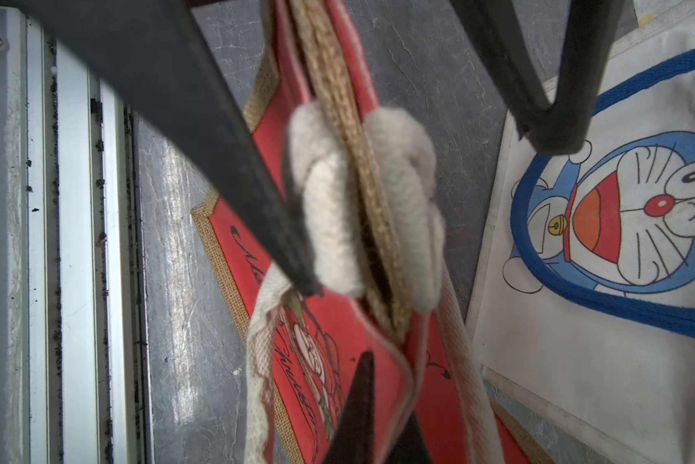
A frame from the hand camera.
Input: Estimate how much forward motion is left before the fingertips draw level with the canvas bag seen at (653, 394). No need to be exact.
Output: 4 centimeters
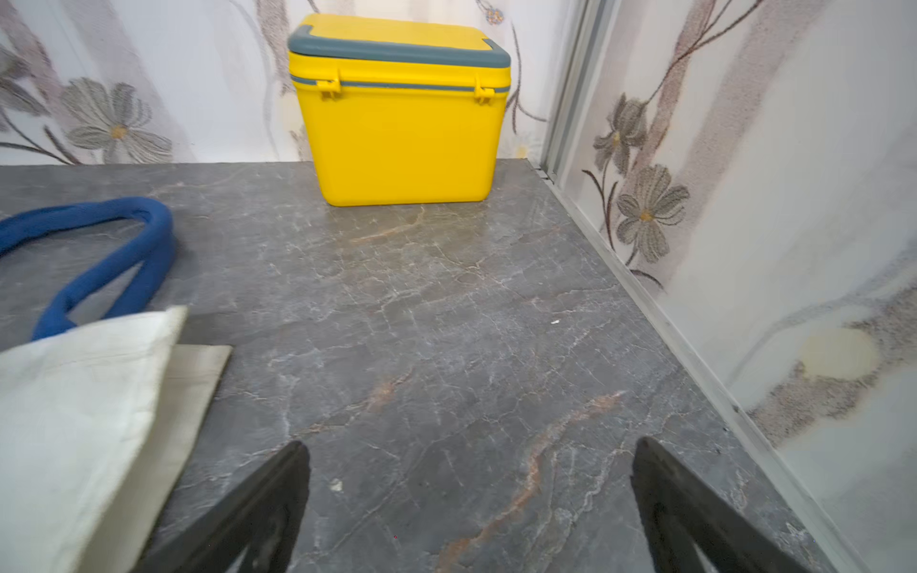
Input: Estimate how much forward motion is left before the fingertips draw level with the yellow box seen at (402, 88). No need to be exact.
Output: 29 centimeters
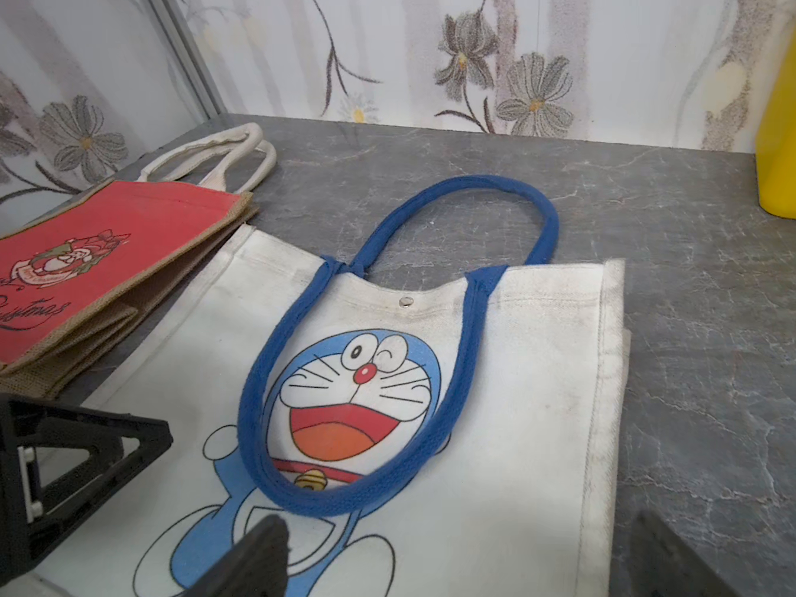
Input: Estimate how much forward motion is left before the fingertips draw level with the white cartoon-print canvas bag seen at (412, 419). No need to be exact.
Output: 13 centimeters
